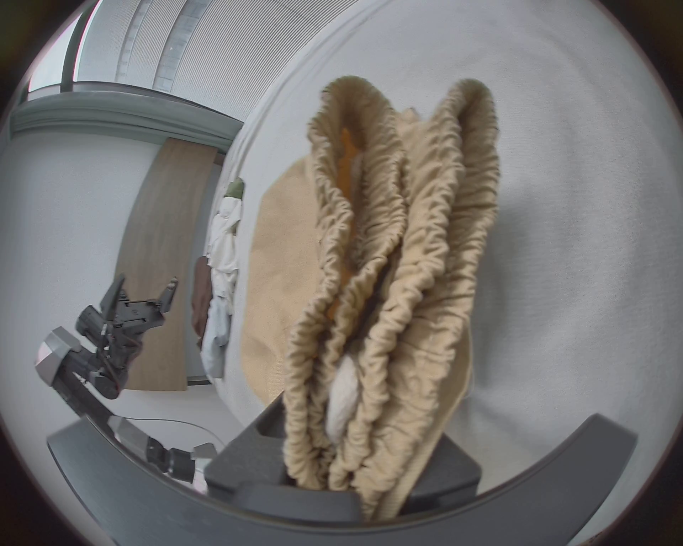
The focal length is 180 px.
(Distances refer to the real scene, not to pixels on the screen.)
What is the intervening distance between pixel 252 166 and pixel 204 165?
96.8 centimetres

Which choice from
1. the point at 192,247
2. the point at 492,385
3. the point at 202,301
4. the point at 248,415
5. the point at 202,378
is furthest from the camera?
the point at 192,247

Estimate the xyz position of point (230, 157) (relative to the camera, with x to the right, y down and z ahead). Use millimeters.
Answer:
(-623, -654, 837)

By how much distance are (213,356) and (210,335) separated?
5.7 centimetres

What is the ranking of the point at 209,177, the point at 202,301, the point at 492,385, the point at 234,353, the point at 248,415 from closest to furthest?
the point at 492,385, the point at 248,415, the point at 234,353, the point at 202,301, the point at 209,177

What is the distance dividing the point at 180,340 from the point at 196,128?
1254mm

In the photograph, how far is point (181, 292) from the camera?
0.742 metres

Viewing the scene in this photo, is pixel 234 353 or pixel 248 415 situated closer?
pixel 248 415

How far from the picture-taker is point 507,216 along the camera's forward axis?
67 millimetres

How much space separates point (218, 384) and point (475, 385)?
66.8 centimetres

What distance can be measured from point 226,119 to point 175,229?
0.758m

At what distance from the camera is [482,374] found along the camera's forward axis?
0.068 meters

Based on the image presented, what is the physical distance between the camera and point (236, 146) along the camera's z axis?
80.0 cm

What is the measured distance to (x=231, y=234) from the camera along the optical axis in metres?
0.387

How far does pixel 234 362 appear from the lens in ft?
1.117

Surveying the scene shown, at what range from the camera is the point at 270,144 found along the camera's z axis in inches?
12.97

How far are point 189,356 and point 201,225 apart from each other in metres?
0.721

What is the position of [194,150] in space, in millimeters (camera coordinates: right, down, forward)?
(-990, -827, 888)

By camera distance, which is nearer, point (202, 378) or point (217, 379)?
point (217, 379)

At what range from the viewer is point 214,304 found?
404 mm

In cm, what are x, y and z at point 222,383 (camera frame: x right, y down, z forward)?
(-34.5, 31.6, 43.0)

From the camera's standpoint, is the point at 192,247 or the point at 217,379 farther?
the point at 192,247

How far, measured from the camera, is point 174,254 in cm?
75.1
